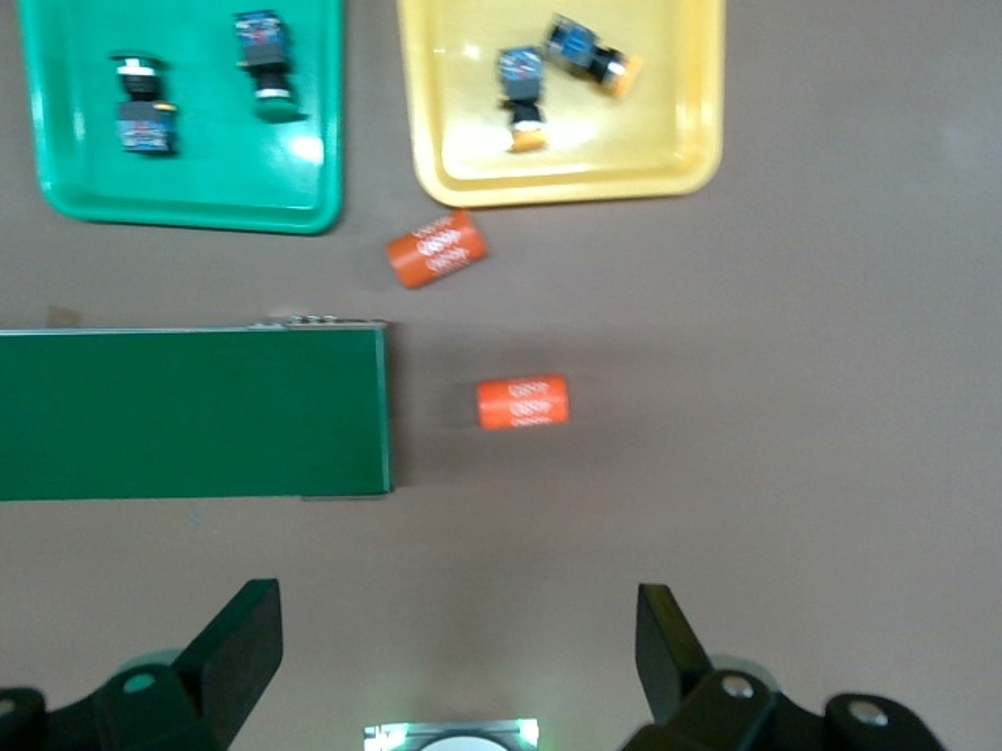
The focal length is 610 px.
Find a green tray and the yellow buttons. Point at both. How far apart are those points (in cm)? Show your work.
Green tray: pixel (188, 197), depth: about 54.1 cm
Yellow buttons: pixel (522, 94), depth: about 50.9 cm
Difference across the image: about 30.9 cm
Depth difference = 54.1 - 50.9 = 3.2 cm
Total distance = sqrt(difference across the image^2 + depth difference^2) = sqrt(30.9^2 + 3.2^2) = 31.1 cm
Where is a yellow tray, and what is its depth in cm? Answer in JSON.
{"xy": [628, 155], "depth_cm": 54.9}
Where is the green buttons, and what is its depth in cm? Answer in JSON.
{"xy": [143, 107], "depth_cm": 50.5}
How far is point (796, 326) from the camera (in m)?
0.592
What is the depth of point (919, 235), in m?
0.576
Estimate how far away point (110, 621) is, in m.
0.638
